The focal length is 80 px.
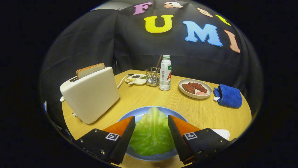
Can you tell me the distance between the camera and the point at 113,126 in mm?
93

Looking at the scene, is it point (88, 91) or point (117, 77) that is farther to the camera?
point (117, 77)

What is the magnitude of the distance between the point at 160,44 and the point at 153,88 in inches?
18.93

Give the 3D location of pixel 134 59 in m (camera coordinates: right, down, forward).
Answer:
(-0.175, -0.338, 0.760)

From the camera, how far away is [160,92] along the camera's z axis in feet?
1.27

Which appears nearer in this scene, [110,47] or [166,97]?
[166,97]

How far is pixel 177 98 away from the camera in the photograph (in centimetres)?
33.4

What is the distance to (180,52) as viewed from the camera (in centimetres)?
55.3

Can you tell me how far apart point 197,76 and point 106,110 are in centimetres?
70.2

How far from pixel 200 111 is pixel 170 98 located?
0.492 feet

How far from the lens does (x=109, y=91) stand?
25.9 centimetres

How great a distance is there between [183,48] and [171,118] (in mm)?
631

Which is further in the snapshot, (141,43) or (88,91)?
(141,43)

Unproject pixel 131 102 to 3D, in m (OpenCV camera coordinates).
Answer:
(-0.089, 0.075, 0.321)

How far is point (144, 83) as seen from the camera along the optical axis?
1.593 ft

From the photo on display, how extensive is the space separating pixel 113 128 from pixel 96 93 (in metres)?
0.17

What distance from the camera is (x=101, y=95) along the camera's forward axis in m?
0.22

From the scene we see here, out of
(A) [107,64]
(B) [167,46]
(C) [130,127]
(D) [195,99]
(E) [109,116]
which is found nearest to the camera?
(C) [130,127]

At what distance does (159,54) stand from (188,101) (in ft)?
1.75

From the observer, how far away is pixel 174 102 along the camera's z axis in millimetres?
313

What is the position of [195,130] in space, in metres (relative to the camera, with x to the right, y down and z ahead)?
(0.060, 0.069, 0.076)

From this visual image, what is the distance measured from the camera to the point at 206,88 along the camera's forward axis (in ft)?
1.20

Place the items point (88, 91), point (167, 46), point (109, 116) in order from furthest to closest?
point (167, 46) → point (109, 116) → point (88, 91)
